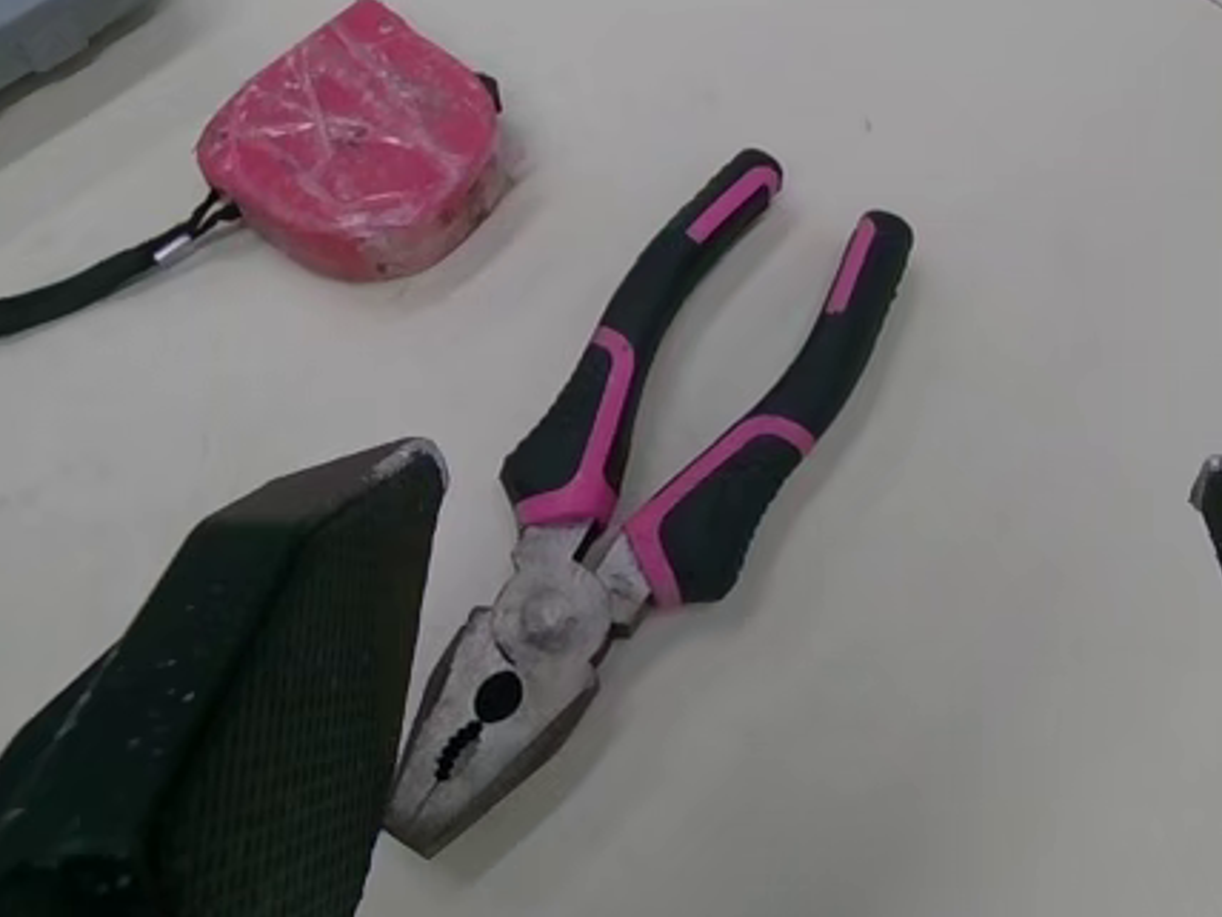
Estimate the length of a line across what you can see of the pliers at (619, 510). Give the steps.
True span ≈ 4.8 cm
Edge pixels: (517, 448), (736, 582)
Span in the image = √((736 - 517)² + (582 - 448)²) = 257 px
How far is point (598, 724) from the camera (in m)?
0.20
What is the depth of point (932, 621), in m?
0.21
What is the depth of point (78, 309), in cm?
23.3
